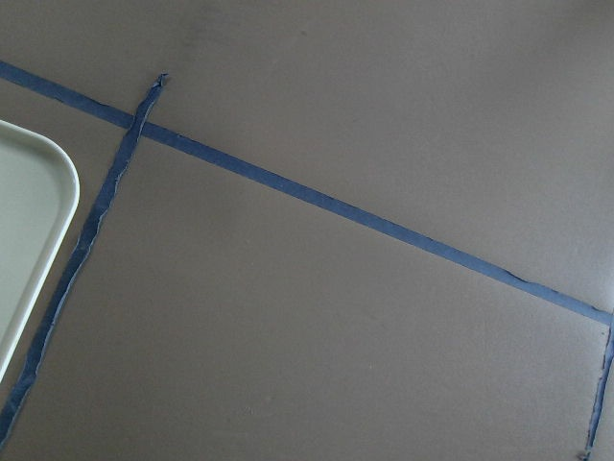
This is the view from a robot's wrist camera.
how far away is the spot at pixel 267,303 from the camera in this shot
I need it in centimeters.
Maybe 29.7 cm.
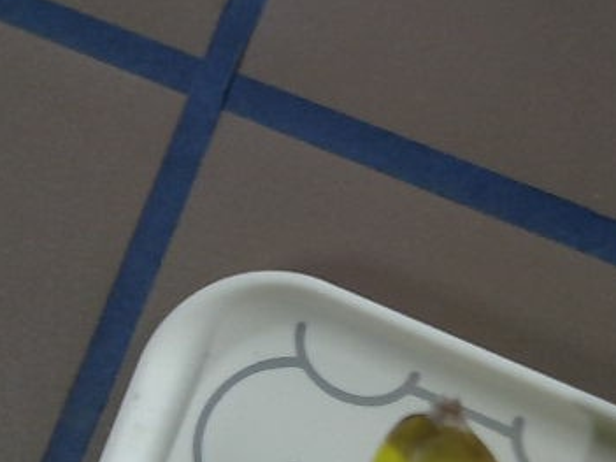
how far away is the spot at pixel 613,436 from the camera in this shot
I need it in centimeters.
Maybe 17.3 cm.
